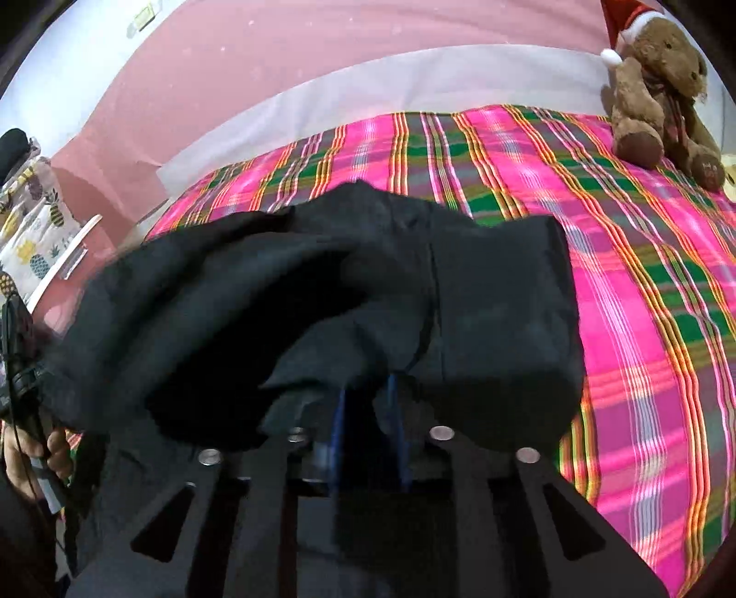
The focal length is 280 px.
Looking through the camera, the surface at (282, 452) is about 7 centimeters away.
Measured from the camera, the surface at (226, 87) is 51 centimeters away.
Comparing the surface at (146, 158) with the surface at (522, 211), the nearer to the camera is the surface at (522, 211).
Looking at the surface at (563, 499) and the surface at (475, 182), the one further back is the surface at (475, 182).
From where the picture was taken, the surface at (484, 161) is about 37 centimeters away.
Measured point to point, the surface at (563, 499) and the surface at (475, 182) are 38 centimeters apart.
